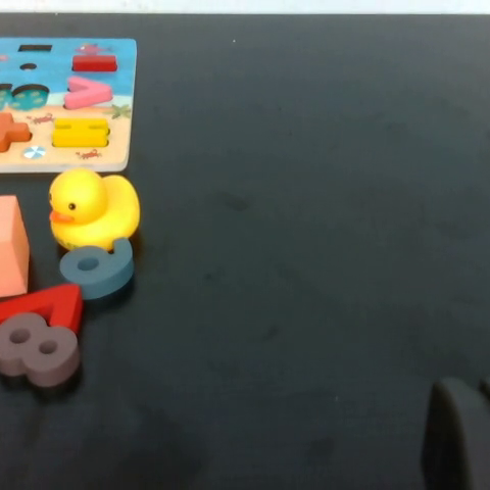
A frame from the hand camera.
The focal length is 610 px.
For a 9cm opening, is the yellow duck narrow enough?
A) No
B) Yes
B
